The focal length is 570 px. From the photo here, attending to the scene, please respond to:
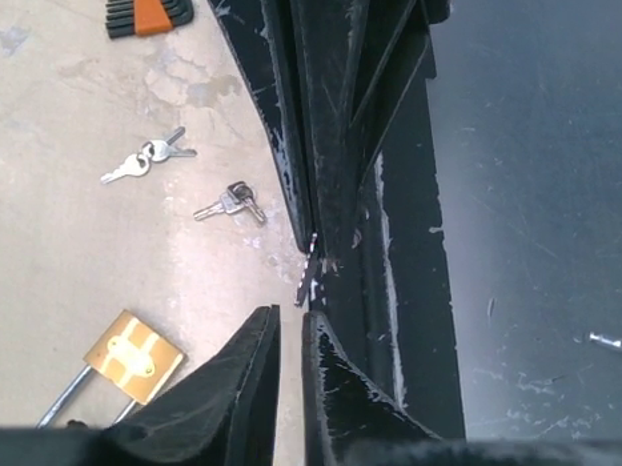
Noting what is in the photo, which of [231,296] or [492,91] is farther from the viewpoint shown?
[492,91]

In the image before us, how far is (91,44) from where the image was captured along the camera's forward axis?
0.497 meters

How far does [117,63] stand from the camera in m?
0.494

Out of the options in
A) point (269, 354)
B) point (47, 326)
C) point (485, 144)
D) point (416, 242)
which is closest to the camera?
point (269, 354)

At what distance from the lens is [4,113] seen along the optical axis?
468 mm

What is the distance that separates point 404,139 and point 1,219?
0.328 m

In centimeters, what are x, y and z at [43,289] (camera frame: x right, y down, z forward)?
(-19.8, 4.2, 42.6)

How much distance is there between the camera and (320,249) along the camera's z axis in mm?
168

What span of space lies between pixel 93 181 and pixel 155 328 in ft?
0.424

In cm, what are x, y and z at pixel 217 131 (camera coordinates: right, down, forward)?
(-7.8, -8.6, 48.4)

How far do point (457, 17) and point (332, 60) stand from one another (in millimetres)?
457

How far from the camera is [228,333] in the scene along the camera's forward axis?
0.431 meters

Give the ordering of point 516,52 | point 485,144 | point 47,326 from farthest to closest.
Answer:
point 516,52, point 485,144, point 47,326

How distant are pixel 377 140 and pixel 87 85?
15.14 inches

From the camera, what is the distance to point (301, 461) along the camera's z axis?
1.334 feet

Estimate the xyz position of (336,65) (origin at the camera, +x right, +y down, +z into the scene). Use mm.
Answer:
(6, -40, 137)

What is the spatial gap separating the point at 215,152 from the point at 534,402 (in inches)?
12.61

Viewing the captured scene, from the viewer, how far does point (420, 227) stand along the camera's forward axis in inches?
18.35

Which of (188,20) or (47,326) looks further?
(188,20)

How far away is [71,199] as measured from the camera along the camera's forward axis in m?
0.451

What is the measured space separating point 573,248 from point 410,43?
1.183 ft

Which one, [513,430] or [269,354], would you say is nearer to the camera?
[269,354]

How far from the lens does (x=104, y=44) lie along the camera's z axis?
49.9 centimetres
